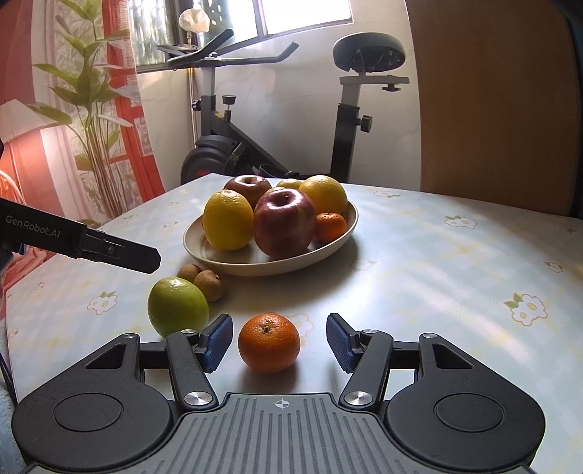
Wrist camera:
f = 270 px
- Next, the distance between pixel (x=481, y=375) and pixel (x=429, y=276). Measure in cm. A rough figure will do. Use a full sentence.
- The direct distance between pixel (x=481, y=375) and pixel (x=429, y=276) works out to 18 cm.
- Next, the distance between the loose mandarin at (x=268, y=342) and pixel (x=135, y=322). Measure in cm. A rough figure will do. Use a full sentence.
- The direct distance between the loose mandarin at (x=268, y=342) and pixel (x=135, y=322) works out to 14 cm.
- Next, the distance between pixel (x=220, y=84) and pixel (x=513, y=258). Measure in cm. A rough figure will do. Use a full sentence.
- The direct distance between pixel (x=220, y=84) and pixel (x=513, y=258) works out to 140 cm.
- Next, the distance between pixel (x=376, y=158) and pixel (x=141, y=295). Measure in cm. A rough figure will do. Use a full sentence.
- The direct distance between pixel (x=376, y=158) and pixel (x=141, y=295) works out to 100 cm.
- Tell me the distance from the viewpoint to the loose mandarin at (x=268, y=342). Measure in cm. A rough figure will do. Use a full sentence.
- The distance between the lens and the loose mandarin at (x=268, y=342) is 15 cm.
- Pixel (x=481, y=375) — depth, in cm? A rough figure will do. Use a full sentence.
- Along the camera's viewing axis, pixel (x=481, y=375) is 5 cm out.
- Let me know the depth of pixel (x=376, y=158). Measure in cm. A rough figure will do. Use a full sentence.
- Looking through the camera, pixel (x=376, y=158) is about 99 cm away.
